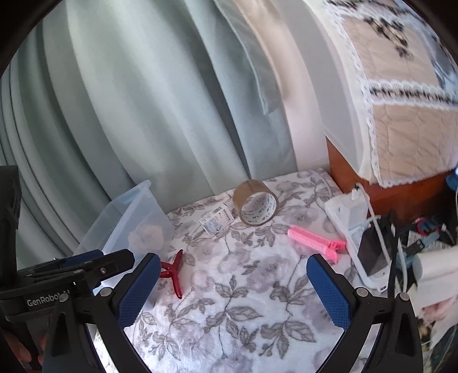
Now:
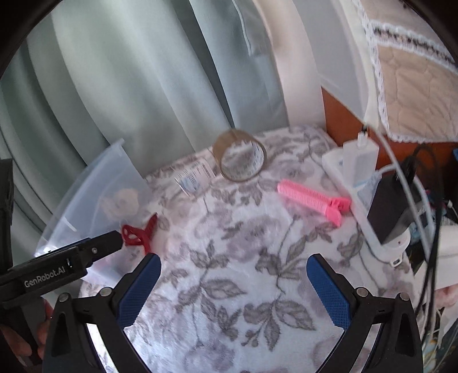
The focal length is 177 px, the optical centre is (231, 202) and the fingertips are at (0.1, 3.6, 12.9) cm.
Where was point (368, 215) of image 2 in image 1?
[358, 254]
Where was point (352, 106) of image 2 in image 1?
[350, 160]
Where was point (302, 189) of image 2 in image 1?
[307, 234]
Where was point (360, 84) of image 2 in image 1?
[357, 141]
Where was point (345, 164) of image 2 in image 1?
[342, 212]
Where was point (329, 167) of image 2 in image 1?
[330, 213]
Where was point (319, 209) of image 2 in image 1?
[320, 250]
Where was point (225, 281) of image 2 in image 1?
[246, 307]
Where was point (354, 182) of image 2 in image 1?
[349, 227]
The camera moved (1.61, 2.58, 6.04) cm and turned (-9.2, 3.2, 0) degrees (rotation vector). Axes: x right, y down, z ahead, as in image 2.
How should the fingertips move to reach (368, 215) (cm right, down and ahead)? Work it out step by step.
Same point in image 1: (358, 254)
Lens distortion: too large to triangulate
Estimated depth ≈ 14.8 cm
Right of the camera ≈ 14.7 cm
Down from the camera ≈ 1.4 cm
Offset = (right, down, depth) - fingertips = (14.7, 1.4, 14.8) - (0.1, 3.6, 12.9) = (14.6, -2.2, 1.9) cm
Is that point where the fingertips would close? no
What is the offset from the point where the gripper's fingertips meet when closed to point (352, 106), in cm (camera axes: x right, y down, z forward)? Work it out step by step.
Same point in image 1: (350, 160)
Lens distortion: too large to triangulate
Estimated depth ≈ 18.1 cm
Right of the camera ≈ 17.3 cm
Down from the camera ≈ -13.7 cm
Offset = (right, down, depth) - fingertips = (17.3, -13.7, 18.1) - (0.1, 3.6, 12.9) = (17.2, -17.3, 5.2) cm
Is that point where the fingertips would close? no
